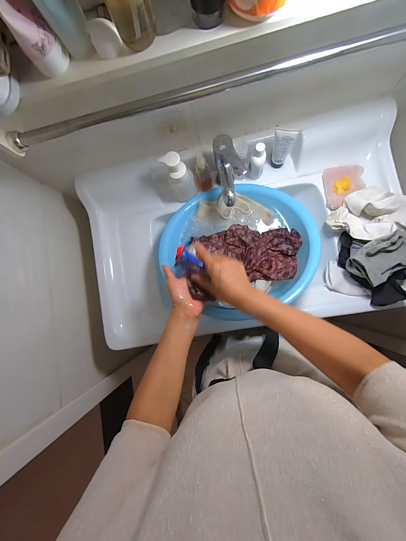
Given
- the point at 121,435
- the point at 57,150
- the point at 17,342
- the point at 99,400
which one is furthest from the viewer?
the point at 99,400

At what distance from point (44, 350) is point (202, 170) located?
23.12 inches

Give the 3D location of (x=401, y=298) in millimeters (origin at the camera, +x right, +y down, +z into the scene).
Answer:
(453, 64, 505)

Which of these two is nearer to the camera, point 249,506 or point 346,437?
point 249,506

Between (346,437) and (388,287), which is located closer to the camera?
(346,437)

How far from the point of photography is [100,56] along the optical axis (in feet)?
0.88

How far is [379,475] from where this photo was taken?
0.539 ft

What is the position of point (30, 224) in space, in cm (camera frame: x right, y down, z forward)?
(-42.7, -11.3, 54.9)

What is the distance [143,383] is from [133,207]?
0.47m

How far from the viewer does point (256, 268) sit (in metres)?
0.55

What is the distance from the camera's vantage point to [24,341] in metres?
0.49

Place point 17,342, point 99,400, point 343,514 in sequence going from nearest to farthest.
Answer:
point 343,514 → point 17,342 → point 99,400

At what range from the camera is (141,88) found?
435 millimetres

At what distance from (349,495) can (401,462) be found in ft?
0.16

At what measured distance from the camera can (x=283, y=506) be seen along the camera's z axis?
164mm

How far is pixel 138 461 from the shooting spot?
10.81 inches

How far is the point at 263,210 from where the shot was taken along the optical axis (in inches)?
23.39

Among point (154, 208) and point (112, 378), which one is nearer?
point (154, 208)

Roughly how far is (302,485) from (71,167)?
834 mm

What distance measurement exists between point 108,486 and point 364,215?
0.73m

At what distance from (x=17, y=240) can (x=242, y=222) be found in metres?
0.55

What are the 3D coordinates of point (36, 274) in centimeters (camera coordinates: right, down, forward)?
(-40.7, 1.0, 54.3)

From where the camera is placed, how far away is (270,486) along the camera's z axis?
17.6 centimetres
